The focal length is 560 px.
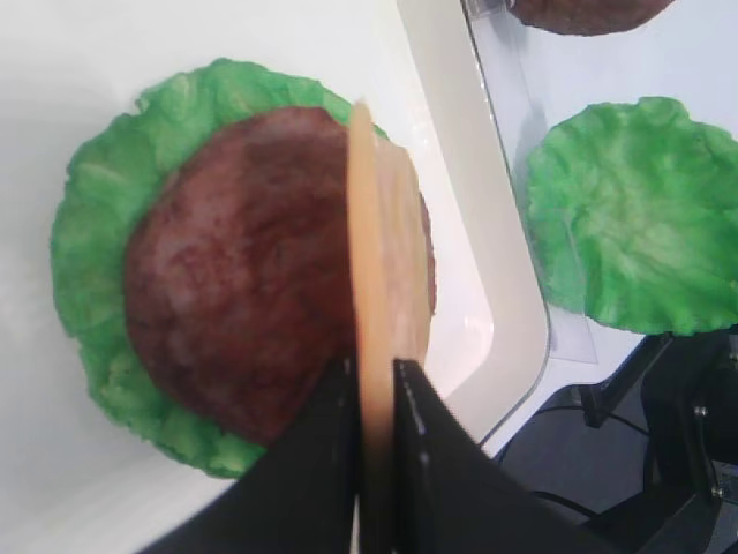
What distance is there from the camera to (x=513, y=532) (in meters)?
0.061

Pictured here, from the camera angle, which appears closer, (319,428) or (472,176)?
(319,428)

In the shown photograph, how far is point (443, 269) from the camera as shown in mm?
250

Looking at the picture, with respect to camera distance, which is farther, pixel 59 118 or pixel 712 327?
pixel 712 327

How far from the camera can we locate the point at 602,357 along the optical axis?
34.2cm

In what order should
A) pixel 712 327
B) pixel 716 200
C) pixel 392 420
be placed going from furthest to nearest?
pixel 712 327
pixel 716 200
pixel 392 420

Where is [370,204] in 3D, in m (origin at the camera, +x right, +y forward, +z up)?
(0.000, 0.108, 0.009)

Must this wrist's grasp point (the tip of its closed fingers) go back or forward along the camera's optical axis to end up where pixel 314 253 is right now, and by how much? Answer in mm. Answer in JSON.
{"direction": "forward", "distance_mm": 33}

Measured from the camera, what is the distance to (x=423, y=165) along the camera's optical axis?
0.788ft

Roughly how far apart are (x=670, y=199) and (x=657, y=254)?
0.029m

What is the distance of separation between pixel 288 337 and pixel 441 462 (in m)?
0.079

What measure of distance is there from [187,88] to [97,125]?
0.030m

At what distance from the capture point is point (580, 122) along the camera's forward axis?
10.33 inches

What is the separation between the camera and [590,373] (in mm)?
335

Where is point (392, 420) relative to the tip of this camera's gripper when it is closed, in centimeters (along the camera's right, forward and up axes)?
(0.3, -2.3, -0.1)

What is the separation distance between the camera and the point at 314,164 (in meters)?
0.152

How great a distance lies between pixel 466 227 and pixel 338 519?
20.0cm

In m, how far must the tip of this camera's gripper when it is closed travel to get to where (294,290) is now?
0.040

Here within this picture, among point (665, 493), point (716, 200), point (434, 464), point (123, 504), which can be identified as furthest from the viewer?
point (665, 493)

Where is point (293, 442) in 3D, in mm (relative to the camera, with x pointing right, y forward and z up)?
(-11, 84, -28)

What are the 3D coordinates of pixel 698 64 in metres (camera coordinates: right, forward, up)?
(0.241, 0.419, 0.138)

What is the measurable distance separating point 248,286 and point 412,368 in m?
0.052

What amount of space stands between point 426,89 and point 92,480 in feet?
0.603

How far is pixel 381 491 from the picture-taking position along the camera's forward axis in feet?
0.314

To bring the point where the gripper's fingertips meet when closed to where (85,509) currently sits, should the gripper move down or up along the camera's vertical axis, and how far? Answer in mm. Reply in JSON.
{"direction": "down", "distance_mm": 44}

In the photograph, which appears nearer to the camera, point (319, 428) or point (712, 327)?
point (319, 428)

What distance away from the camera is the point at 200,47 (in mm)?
178
